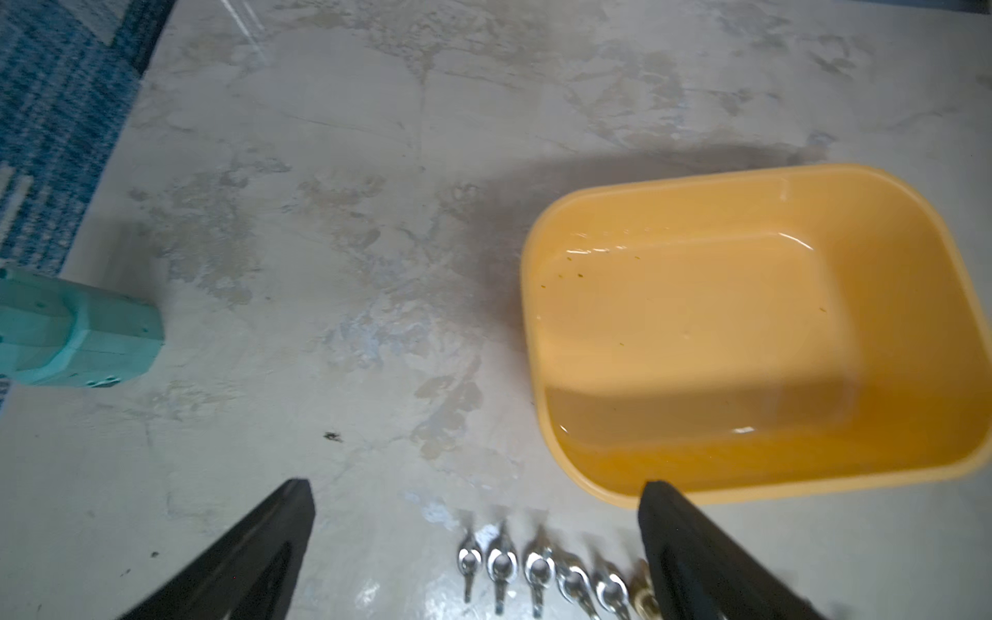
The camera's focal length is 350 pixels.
Does the teal bottle lie on the left-hand or right-hand side of the gripper?
[A] right
[B] left
[B]
